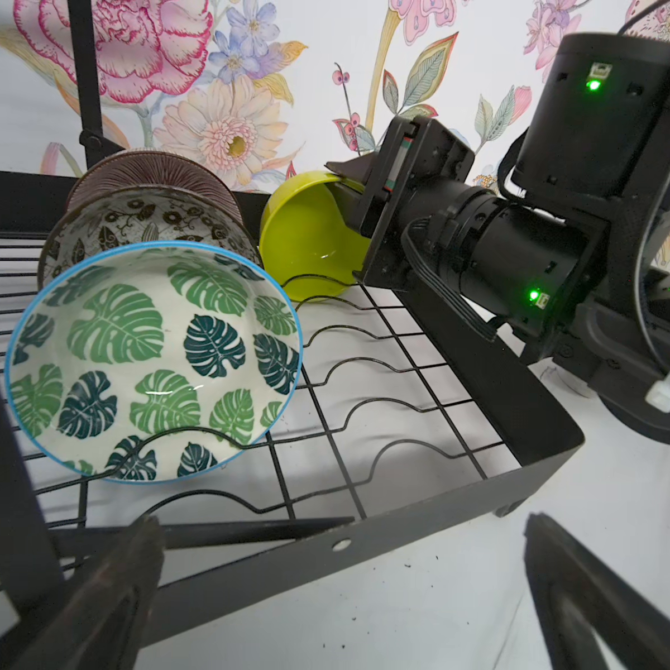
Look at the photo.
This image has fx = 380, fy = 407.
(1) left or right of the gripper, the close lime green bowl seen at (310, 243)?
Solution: The close lime green bowl lies to the gripper's left.
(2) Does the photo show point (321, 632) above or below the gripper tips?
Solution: Point (321, 632) appears below the gripper tips in the photo.
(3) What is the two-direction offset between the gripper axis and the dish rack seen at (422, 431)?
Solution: In the end effector's frame, pointing the fingers straight at the dish rack seen at (422, 431) calls for a shift of 5.6 cm to the right and 8.6 cm down.
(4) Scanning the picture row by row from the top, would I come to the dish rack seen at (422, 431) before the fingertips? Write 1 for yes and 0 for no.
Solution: 1.
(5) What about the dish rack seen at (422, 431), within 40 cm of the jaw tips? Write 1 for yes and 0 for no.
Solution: 1
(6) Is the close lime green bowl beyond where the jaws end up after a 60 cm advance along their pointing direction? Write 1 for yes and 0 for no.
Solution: 0
